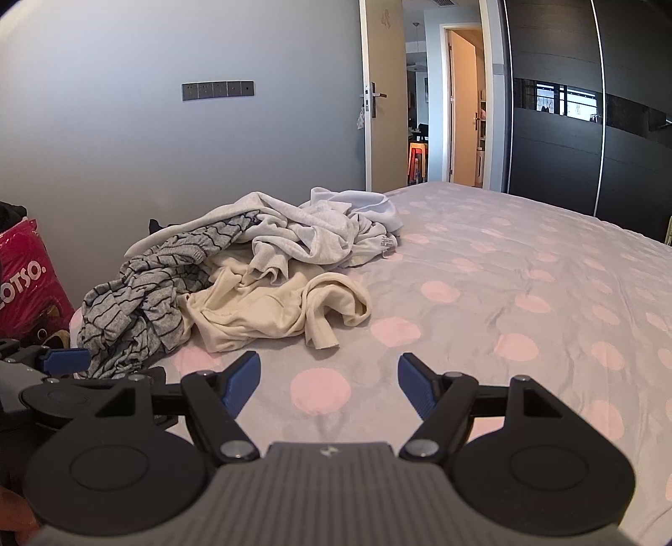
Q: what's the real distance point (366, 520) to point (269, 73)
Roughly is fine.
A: distance from point (366, 520) to point (269, 73) is roughly 2.0 m
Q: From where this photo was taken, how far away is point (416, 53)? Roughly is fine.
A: The depth of point (416, 53) is 3.3 m.
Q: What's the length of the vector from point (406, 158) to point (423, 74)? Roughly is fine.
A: The distance of point (406, 158) from point (423, 74) is about 2.0 m.
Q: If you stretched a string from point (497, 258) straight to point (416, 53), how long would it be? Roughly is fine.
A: The vector from point (497, 258) to point (416, 53) has a length of 4.1 m.
